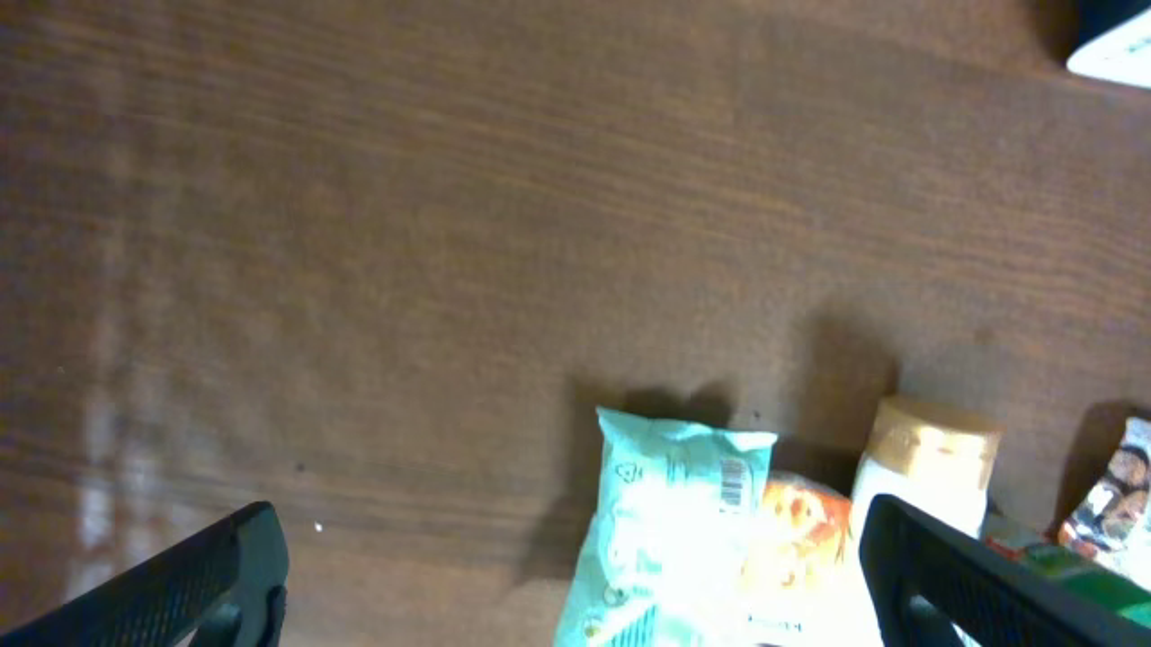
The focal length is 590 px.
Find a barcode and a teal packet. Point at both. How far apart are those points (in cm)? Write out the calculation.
Barcode: pixel (732, 469), depth ≈ 25.4 cm
Teal packet: pixel (657, 595), depth ≈ 25.0 cm
Gap across the image ≈ 6.3 cm
Depth gap = 25.4 - 25.0 = 0.4 cm
Straight-line distance = √(gap across the image² + depth gap²) = √(6.3² + 0.4²) = 6.3 cm
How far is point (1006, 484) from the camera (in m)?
0.30
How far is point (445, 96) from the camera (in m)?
0.26
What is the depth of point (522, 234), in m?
0.26
